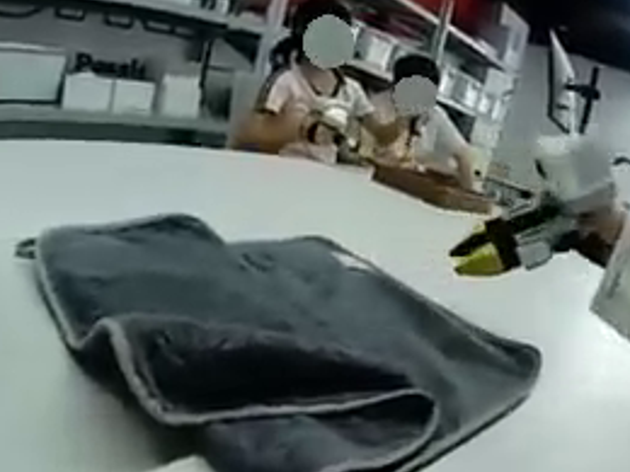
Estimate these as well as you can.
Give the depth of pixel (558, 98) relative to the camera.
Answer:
Looking through the camera, pixel (558, 98) is about 189.6 cm away.
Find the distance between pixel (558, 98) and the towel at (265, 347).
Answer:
The vector from pixel (558, 98) to the towel at (265, 347) has a length of 203.5 cm.
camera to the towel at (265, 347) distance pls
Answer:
The range from the camera to the towel at (265, 347) is 26.7 cm.
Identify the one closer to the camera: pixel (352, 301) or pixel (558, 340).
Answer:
Between pixel (352, 301) and pixel (558, 340), the one closer to the camera is pixel (352, 301).
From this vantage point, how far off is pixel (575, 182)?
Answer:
Pixel (575, 182) appears at a camera distance of 43.0 cm.
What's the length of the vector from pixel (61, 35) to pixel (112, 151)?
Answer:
Pixel (61, 35) and pixel (112, 151) sit about 191.8 cm from each other.
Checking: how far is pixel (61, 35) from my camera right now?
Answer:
The z-distance from the camera to pixel (61, 35) is 239.3 cm.
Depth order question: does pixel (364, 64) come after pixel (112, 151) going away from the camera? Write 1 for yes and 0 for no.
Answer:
1
